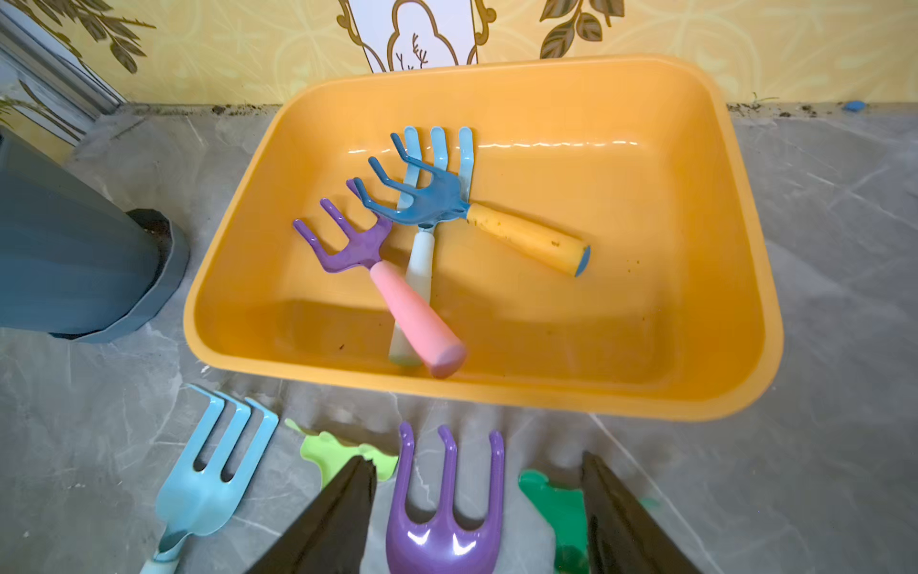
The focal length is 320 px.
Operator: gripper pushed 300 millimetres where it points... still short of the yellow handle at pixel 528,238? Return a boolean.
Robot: false
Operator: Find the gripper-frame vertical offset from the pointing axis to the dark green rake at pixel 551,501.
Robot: 0.113 metres down.
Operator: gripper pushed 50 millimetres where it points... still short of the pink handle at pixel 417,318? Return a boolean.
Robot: true
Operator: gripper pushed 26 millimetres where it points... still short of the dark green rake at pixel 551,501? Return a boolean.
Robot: true
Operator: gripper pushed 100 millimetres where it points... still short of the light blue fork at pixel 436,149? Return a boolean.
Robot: true
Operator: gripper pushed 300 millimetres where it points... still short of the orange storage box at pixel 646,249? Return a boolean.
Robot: false
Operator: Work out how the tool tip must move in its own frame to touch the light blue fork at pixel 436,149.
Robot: 0.030 metres left, 0.062 metres up and 0.270 metres forward.
